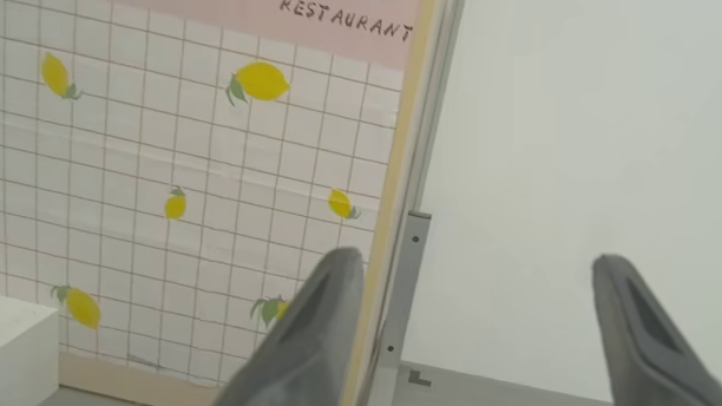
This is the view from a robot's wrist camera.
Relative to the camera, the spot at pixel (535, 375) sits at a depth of 42in.
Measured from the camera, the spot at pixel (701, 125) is 35in away.
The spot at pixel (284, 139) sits 33in from the camera.
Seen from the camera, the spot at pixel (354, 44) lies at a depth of 31in.
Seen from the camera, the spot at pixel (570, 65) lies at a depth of 36in.
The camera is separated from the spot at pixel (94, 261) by 38in.
